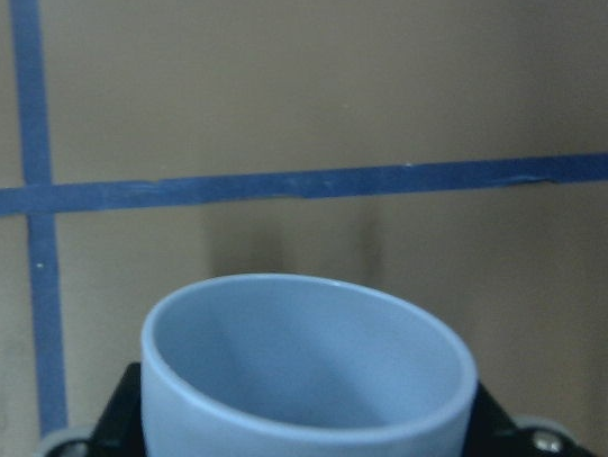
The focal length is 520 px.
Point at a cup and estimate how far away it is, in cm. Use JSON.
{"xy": [266, 364], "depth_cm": 16.9}
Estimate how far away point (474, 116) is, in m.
0.186
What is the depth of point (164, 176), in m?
0.183
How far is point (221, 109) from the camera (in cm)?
18.3
